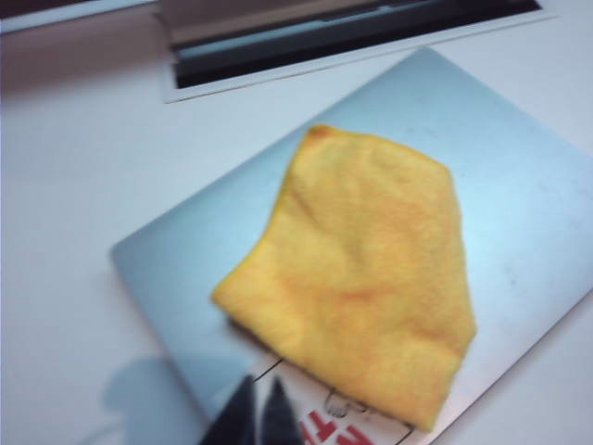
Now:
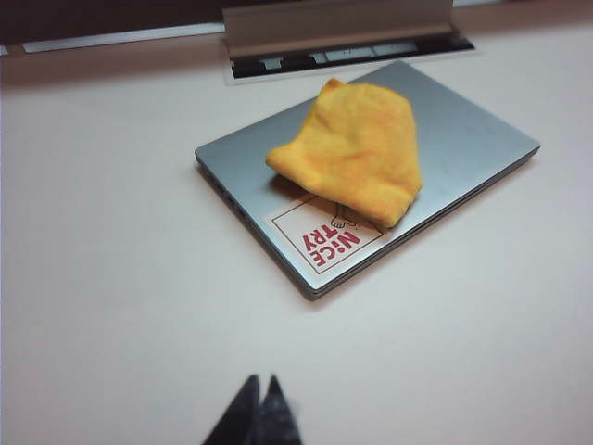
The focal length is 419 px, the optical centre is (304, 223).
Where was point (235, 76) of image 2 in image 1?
[179, 83]
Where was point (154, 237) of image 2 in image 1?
[51, 421]
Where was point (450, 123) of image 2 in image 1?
[513, 174]
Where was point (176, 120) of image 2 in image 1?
[90, 175]
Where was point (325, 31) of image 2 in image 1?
out of view
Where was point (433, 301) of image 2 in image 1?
out of view
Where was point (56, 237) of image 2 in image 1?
out of view
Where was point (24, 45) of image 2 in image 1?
out of view
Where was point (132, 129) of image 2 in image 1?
[26, 197]
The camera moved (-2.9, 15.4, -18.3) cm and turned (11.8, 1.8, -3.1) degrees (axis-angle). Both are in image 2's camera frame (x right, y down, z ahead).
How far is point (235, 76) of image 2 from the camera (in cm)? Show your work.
Match in image 1: (179, 83)
Lens distortion: small
Corrected for the turn = (179, 83) rotated by (-11.8, -1.8, 3.1) degrees = (176, 167)
Disparity in y = 167 - 76 = 91 px
Pixels from centre = 167 - 223 = -56 px
Depth = (focal length * move down - pixels from centre * move ahead) / disparity = (419 * 15.4 - (-56) * (-18.3)) / 91 = (6452.6 - 1024.8) / 91 = 5427.8 / 91 = 59.6 cm
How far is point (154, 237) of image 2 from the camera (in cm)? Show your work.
Match in image 1: (51, 421)
Lens distortion: small
Corrected for the turn = (51, 421) rotated by (-11.8, -1.8, 3.1) degrees = (-17, 528)
Disparity in y = 528 - 237 = 291 px
Pixels from centre = 528 - 223 = 305 px
Depth = (focal length * move down - pixels from centre * move ahead) / disparity = (419 * 15.4 - 305 * (-18.3)) / 291 = (6452.6 - (-5581.5)) / 291 = 12034.1 / 291 = 41.4 cm
